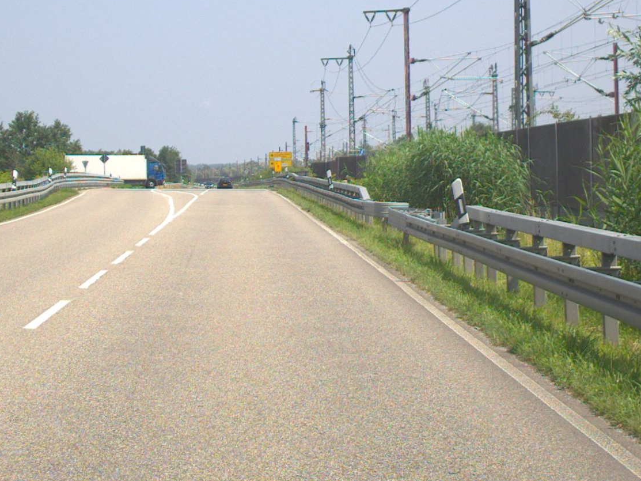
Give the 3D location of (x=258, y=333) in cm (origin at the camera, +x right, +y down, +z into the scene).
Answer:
(-55, 82, 1751)

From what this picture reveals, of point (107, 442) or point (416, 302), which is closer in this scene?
point (107, 442)

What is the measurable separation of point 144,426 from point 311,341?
5.51 m

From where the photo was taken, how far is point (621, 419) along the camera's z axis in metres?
11.7

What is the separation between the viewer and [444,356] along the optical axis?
1557cm

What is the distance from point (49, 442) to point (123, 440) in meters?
0.40

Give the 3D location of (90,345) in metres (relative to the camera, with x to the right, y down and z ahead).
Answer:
(-1.89, 0.85, 16.15)

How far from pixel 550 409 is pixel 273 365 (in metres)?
3.06

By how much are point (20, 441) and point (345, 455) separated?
6.08 feet

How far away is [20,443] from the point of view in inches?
418

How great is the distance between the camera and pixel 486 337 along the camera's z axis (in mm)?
17270

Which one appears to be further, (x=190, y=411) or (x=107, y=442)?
(x=190, y=411)

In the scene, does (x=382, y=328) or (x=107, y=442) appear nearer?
(x=107, y=442)

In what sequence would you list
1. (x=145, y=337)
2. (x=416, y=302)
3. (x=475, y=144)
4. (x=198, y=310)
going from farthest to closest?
(x=475, y=144)
(x=416, y=302)
(x=198, y=310)
(x=145, y=337)

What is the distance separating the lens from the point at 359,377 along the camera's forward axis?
14044mm

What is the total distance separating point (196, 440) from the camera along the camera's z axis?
10771 mm

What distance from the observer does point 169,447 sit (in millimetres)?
10473

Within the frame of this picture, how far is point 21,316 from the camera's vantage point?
18829 mm

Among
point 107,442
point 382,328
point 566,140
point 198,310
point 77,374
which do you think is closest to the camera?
point 107,442

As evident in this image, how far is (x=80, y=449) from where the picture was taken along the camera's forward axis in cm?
1043

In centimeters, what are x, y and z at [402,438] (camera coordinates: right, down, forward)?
(45, 109, 1099)

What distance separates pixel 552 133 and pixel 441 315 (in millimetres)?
37398

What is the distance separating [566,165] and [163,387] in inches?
1645
